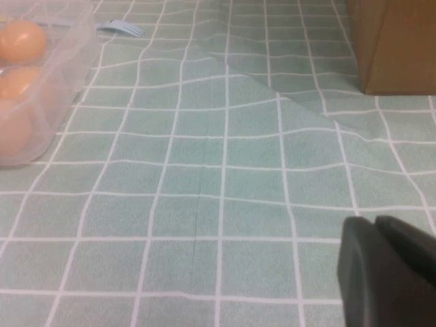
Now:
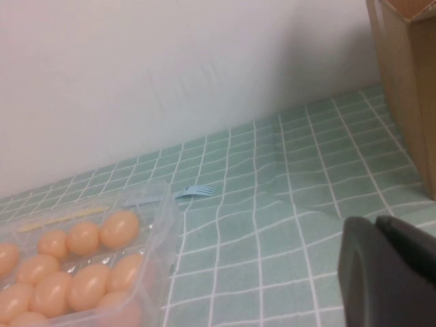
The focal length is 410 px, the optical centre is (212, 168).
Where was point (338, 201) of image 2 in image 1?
[271, 74]
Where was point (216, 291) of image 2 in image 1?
[122, 130]
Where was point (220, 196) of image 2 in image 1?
[148, 40]
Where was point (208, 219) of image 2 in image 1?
[130, 58]
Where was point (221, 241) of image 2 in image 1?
[139, 84]
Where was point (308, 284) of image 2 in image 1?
[222, 142]
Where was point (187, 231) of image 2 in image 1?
[103, 65]
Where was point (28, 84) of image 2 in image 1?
out of view
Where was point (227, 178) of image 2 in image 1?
[161, 23]
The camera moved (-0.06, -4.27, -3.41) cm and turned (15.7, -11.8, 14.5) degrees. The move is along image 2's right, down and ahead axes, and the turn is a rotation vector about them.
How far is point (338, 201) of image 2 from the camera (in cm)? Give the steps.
Same point in image 1: (271, 74)
Lens distortion: small
With the camera's turn undone = (271, 74) rotated by (-15.7, 11.8, -14.5) degrees = (345, 163)
Parallax in y = 163 - 201 = -38 px
Pixels from centre = 163 - 168 = -5 px
Depth = (focal length · move down - pixels from centre · move ahead) / parallax = (410 · (-4.27) - (-5) · (-3.41)) / (-38) = (-1750.7 - 17.05) / (-38) = -1767.75 / (-38) = 46.5 cm
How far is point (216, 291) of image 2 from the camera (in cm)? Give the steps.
Same point in image 1: (122, 130)
Lens distortion: small
With the camera's turn undone = (122, 130) rotated by (-15.7, 11.8, -14.5) degrees = (214, 255)
Parallax in y = 255 - 291 = -36 px
Pixels from centre = 255 - 168 = 87 px
Depth = (focal length · move down - pixels from centre · move ahead) / parallax = (410 · (-4.27) - 87 · (-3.41)) / (-36) = (-1750.7 - (-296.67)) / (-36) = -1454.03 / (-36) = 40.4 cm
